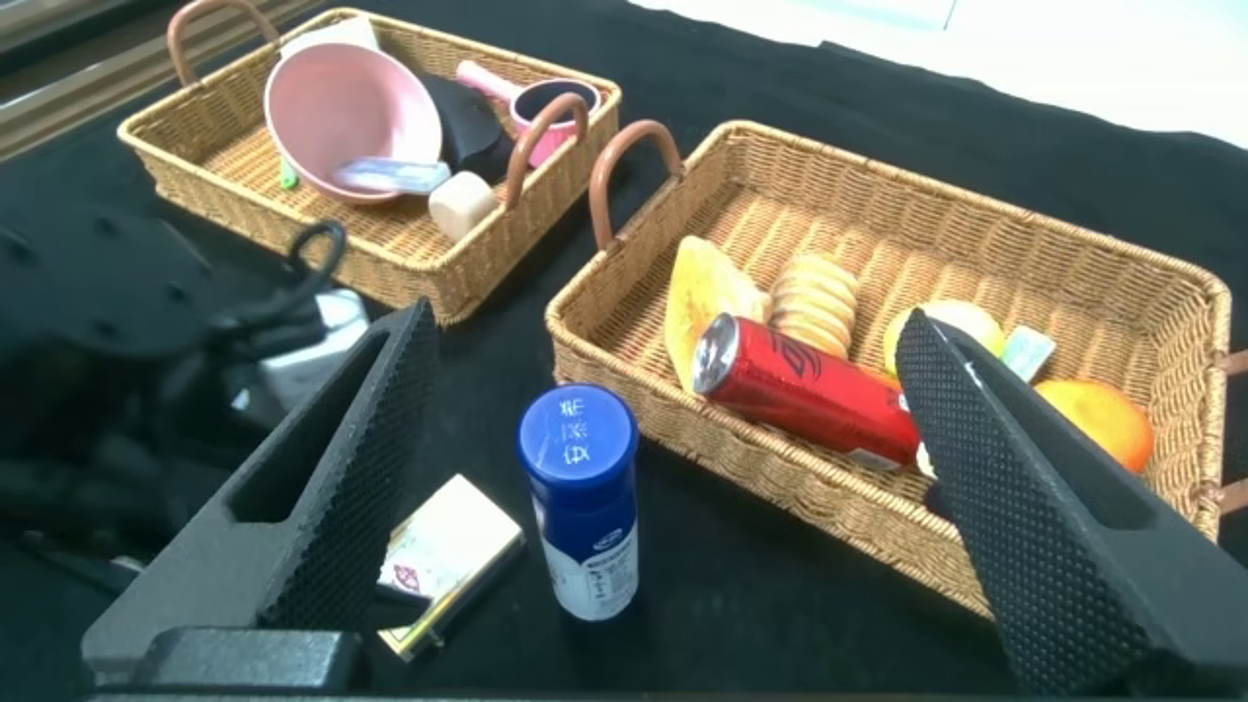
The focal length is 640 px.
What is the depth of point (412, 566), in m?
0.379
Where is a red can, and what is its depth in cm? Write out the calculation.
Pixel: (773, 379)
Edges: (792, 432), (826, 353)
Span in the image = √((826 − 792)² + (432 − 353)²) = 86 px
Actual span ≈ 5.2 cm
Depth = focal length × actual span ÷ span in the image = 640 × 5.2 ÷ 86 = 38.7 cm
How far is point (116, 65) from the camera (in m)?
1.064
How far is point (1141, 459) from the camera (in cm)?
37.8
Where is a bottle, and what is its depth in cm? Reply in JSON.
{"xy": [578, 426], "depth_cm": 25.5}
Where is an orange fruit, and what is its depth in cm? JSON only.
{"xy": [1089, 402], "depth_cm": 39.3}
